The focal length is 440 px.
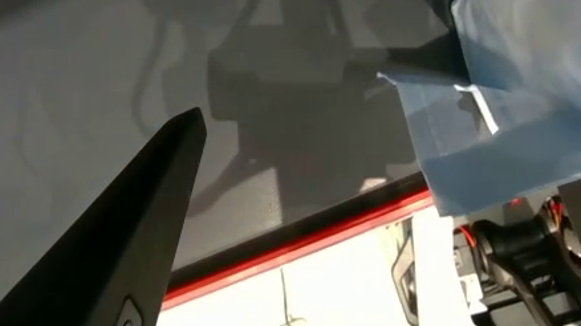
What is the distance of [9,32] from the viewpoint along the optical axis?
20.6 cm

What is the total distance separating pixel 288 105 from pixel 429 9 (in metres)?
0.072

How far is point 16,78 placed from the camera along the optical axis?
0.210m

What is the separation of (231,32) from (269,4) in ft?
0.068

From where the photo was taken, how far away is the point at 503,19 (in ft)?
0.409

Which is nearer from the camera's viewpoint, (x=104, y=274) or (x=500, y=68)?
(x=104, y=274)

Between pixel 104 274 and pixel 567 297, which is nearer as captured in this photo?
pixel 104 274

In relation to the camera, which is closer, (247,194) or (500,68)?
(500,68)

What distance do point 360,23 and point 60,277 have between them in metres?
0.144

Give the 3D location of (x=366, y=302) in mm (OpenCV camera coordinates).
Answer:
(217, 396, 1231)

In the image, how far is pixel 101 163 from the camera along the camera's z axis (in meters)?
0.210

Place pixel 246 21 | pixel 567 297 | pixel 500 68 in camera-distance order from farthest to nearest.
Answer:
pixel 567 297, pixel 246 21, pixel 500 68

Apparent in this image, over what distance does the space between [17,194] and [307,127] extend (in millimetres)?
140

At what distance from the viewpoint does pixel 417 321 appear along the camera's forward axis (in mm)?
991

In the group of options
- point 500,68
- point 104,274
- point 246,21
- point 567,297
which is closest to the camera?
point 104,274

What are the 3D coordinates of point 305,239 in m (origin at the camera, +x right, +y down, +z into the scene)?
(0.007, 0.036, 0.207)

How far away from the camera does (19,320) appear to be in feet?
0.243

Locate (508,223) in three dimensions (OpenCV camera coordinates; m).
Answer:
(0.487, 0.136, 0.928)

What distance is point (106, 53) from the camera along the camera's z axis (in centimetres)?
20.1

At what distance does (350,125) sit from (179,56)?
0.081 metres

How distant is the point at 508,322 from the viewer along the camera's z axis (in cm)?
102.9

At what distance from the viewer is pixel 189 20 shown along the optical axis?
0.192 m

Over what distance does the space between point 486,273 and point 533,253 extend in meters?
0.120
